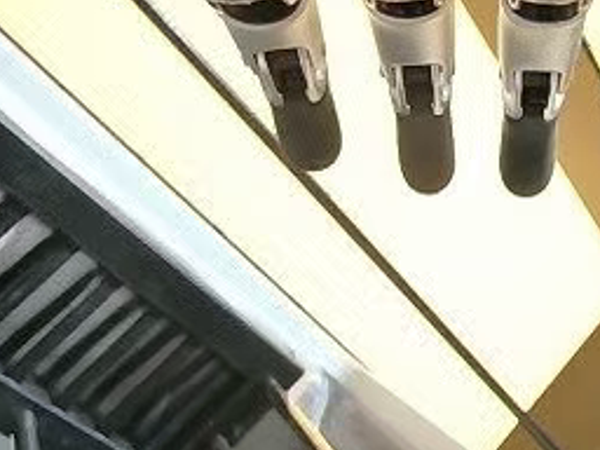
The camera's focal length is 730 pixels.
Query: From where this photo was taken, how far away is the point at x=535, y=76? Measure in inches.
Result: 6.2 in.
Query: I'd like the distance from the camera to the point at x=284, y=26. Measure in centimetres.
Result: 14.1 cm.
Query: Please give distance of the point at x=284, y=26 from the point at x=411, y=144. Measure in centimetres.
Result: 6.2 cm.
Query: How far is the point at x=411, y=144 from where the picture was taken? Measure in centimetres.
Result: 19.3 cm.
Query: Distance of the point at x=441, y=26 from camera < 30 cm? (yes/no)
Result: Yes.
